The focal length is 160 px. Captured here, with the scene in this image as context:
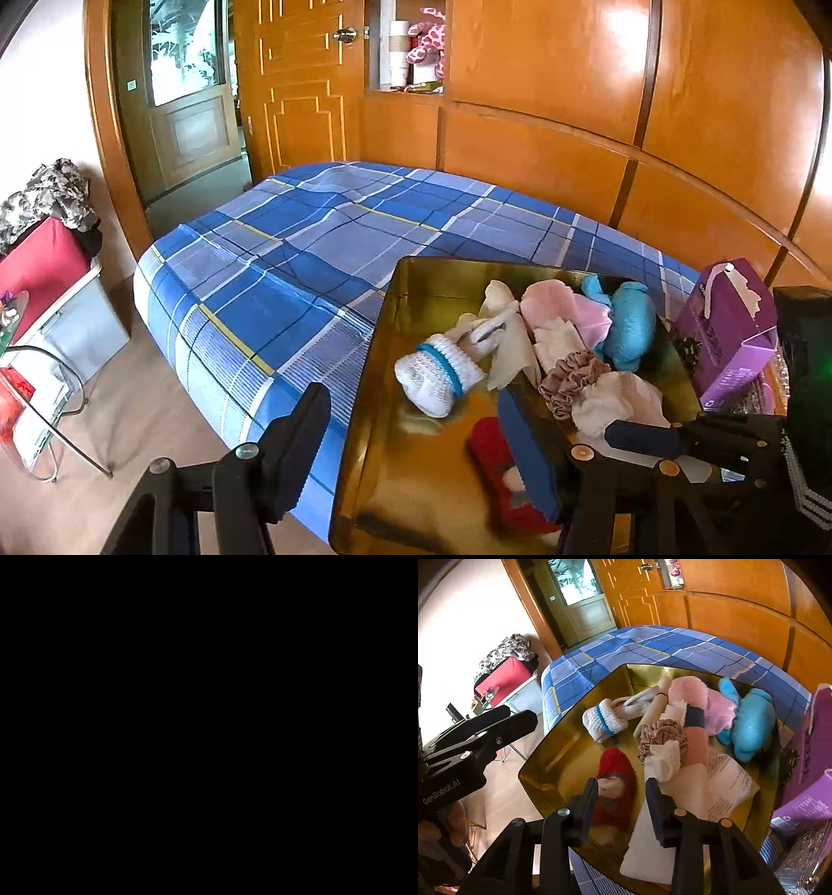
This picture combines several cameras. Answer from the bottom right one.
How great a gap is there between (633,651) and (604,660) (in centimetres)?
8.9

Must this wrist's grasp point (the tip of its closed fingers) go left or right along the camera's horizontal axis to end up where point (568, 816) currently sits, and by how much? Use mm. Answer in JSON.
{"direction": "left", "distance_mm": 28}

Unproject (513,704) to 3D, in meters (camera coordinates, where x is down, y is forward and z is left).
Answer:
(-0.307, 1.141, 0.951)

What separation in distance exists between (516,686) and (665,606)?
3.996ft

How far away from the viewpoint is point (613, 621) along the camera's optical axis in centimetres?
279.7

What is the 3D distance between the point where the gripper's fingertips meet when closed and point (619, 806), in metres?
0.055

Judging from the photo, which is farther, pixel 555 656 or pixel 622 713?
pixel 555 656

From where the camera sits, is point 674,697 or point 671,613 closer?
point 674,697

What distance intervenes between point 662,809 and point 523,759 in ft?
3.978

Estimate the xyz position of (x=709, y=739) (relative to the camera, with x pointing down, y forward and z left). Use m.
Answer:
(0.000, 0.191, -0.117)

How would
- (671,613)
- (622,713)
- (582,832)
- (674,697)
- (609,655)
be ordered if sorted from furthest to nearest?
(671,613), (609,655), (622,713), (674,697), (582,832)

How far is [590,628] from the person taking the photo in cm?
270.1

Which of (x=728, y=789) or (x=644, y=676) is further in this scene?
(x=644, y=676)

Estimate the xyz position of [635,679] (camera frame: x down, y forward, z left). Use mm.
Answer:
(-118, 301, -27)

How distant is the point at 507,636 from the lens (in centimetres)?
99.0

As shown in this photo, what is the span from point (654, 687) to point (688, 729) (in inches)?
3.40

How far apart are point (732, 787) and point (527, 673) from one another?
141.4cm

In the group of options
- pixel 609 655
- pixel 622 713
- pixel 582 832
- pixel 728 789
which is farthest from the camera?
pixel 609 655

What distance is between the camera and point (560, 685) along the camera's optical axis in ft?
1.366

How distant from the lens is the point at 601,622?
8.883 ft

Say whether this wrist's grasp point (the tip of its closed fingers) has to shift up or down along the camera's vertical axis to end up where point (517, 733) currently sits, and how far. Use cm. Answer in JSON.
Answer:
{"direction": "up", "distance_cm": 4.1}

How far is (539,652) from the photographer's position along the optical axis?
127.8 centimetres

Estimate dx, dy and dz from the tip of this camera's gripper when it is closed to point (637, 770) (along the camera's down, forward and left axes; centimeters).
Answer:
(0.4, 7.3, -1.8)

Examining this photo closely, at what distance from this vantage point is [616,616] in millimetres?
1448

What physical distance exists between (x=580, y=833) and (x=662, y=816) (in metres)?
0.041

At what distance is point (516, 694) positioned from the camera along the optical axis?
109.5cm

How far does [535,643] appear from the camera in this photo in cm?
119.1
